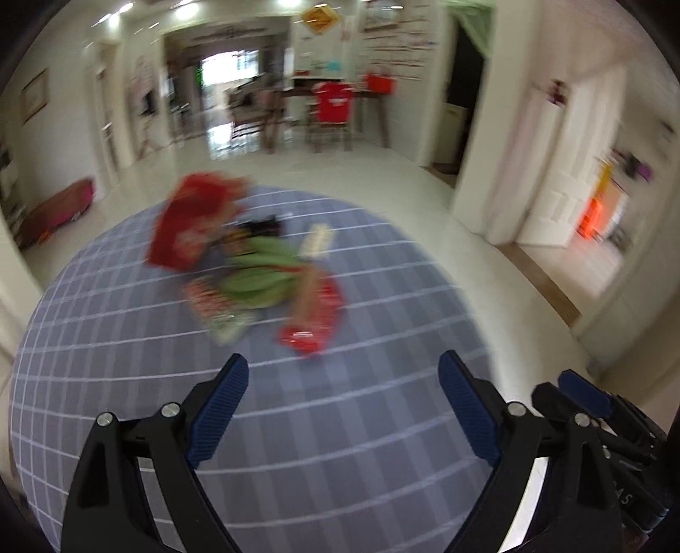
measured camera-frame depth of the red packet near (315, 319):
0.20 m
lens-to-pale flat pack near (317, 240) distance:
0.28 m
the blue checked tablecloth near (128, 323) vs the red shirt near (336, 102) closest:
the blue checked tablecloth
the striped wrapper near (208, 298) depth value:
0.21 m
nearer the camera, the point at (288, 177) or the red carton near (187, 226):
the red carton near (187, 226)
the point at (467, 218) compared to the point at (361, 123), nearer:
the point at (467, 218)
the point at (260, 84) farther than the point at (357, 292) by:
3.41 m
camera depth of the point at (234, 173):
2.11 m
